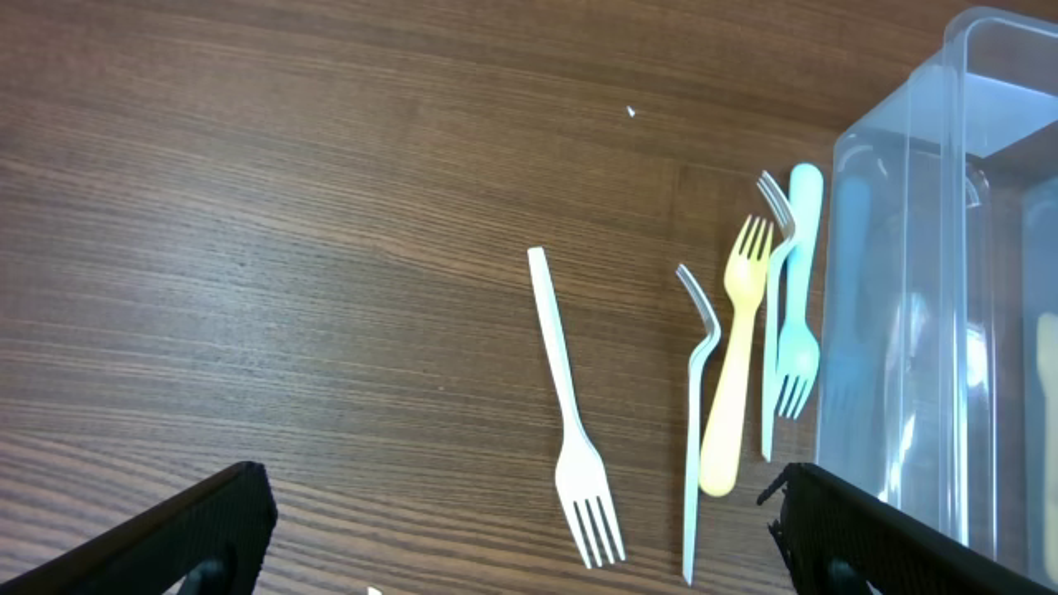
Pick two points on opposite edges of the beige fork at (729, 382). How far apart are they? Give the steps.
True size: about 16.6 cm
Edge pixels: (713, 494), (754, 216)
Apparent size = sqrt((754 - 713)^2 + (494 - 216)^2) = 281 px
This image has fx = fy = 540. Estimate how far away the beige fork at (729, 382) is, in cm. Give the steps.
Depth = focal length * true size / apparent size = 540 * 16.6 / 281 = 31.9 cm
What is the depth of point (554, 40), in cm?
34.0
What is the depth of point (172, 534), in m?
0.070
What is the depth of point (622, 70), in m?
0.342
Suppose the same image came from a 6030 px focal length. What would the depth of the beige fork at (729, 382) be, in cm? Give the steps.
Depth = focal length * true size / apparent size = 6030 * 16.6 / 281 = 356.2 cm
